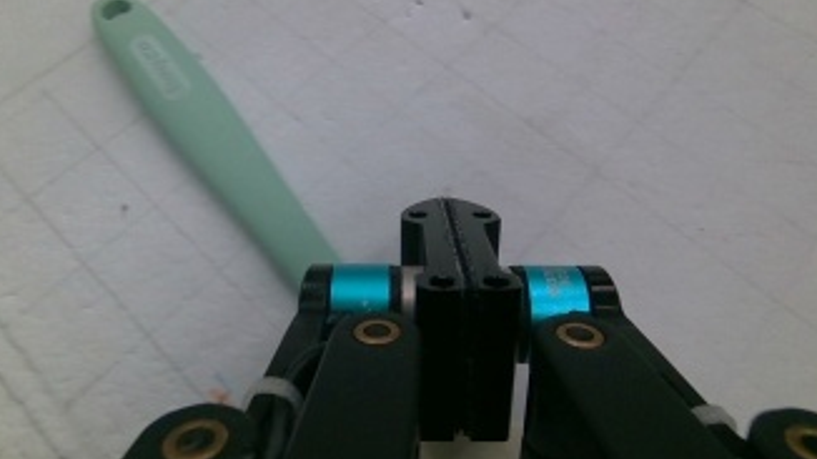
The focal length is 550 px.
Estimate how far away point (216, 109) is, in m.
0.137
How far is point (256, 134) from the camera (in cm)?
13.7
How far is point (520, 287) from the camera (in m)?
0.074
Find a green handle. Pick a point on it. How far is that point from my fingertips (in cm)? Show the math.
Where the fingertips would meet: pixel (440, 257), depth ≈ 11.4 cm
Green handle: pixel (189, 106), depth ≈ 13.6 cm
Ahead = object depth - fingertip depth = 13.6 - 11.4 = 2.2 cm
Right of the fingertips ≈ -6.1 cm
Down from the fingertips ≈ -3.6 cm
Distance = √(ahead² + right² + down²) = √(2.2² + (-6.1)² + (-3.6)²) = 7.4 cm
